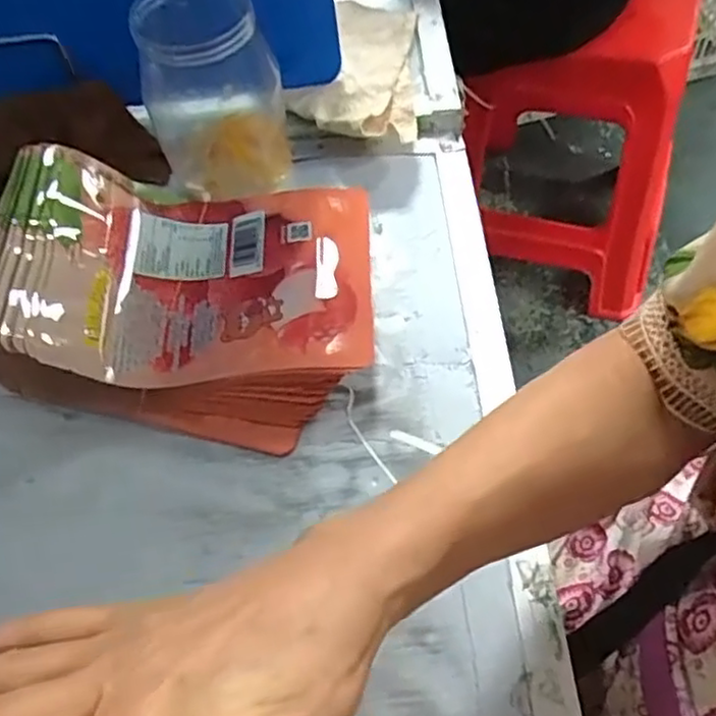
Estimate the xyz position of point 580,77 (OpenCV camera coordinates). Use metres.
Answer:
(0.297, -0.371, 0.941)

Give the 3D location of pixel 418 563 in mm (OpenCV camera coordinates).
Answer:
(21, 71, 232)

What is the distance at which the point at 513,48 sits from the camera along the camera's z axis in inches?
35.28

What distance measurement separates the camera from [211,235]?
50.7cm

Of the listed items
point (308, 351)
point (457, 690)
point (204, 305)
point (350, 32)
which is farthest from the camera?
point (350, 32)

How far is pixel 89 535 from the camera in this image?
423 millimetres

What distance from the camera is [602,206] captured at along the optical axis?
4.463 feet

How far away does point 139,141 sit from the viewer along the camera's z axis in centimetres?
58.3

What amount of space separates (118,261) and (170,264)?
0.117 feet

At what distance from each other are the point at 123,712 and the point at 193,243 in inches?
14.21

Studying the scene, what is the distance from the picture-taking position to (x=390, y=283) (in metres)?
0.511

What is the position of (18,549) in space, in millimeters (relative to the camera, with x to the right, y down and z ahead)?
(-210, 119, 423)

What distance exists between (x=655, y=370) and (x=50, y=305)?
345 mm

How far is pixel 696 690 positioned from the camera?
333mm

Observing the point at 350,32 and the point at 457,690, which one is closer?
the point at 457,690

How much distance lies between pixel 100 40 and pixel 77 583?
1.362 ft

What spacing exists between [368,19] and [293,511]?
0.480 metres

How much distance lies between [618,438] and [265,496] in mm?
223

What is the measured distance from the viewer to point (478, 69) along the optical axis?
905 mm

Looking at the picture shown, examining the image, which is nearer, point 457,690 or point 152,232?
point 457,690

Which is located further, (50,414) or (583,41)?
(583,41)

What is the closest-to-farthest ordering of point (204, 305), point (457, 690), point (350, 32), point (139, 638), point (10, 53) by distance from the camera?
point (139, 638) < point (457, 690) < point (204, 305) < point (10, 53) < point (350, 32)

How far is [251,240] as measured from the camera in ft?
1.624
